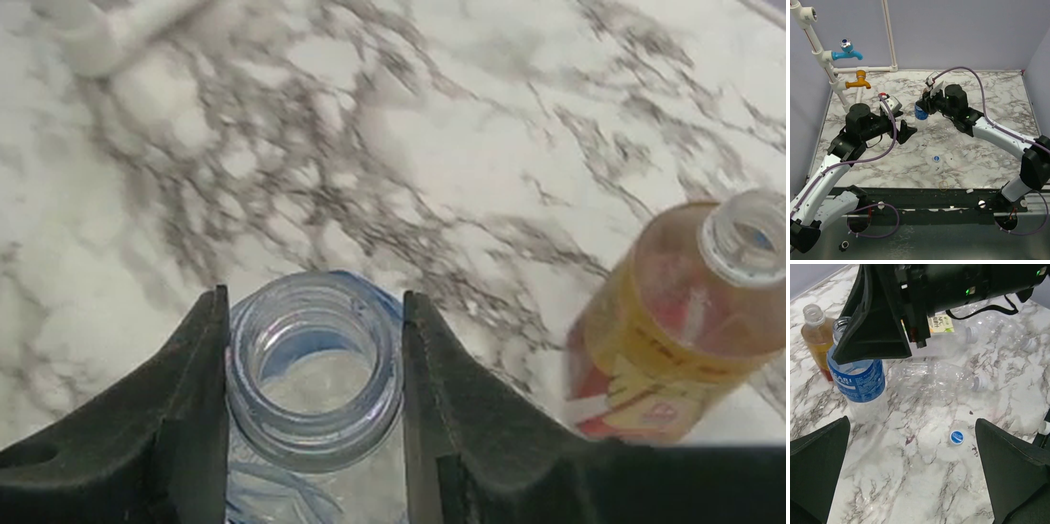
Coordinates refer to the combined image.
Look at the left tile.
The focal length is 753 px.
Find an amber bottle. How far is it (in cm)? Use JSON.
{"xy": [687, 328], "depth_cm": 26.6}
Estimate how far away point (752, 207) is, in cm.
24.7
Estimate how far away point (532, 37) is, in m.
0.519
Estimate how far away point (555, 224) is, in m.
0.449
